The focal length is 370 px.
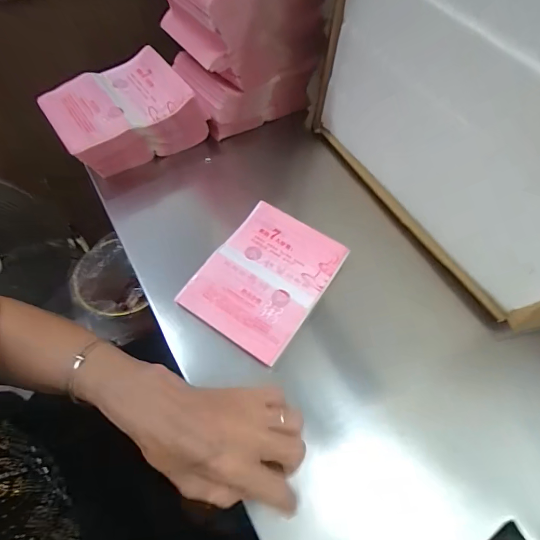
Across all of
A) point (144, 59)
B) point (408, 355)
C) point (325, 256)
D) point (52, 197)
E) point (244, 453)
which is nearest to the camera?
point (244, 453)

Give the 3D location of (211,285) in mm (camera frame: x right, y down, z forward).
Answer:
(-64, 17, 398)

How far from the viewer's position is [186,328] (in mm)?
865

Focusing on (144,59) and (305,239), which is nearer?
(305,239)

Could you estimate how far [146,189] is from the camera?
49.6cm

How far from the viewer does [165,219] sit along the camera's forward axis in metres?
0.73

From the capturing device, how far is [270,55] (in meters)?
0.46

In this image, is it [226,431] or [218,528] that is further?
[218,528]

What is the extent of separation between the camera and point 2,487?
25.7 centimetres

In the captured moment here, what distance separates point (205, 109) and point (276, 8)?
143 mm

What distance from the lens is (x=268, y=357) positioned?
0.36 m

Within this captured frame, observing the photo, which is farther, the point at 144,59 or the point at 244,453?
the point at 144,59

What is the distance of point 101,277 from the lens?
0.93 meters

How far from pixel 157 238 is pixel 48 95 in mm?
343

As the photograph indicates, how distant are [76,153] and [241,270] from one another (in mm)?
228

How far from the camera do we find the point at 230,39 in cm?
41.7

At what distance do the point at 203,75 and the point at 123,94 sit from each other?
10.5cm

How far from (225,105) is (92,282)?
2.090ft

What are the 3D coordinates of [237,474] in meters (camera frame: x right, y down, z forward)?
(-0.023, 0.144, 0.259)

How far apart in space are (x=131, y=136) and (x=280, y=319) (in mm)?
278

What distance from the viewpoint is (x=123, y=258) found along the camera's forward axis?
0.94 m

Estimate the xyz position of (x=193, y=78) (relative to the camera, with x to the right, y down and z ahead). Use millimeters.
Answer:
(-105, -262, 503)

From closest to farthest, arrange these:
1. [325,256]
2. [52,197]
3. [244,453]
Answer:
[244,453] → [325,256] → [52,197]
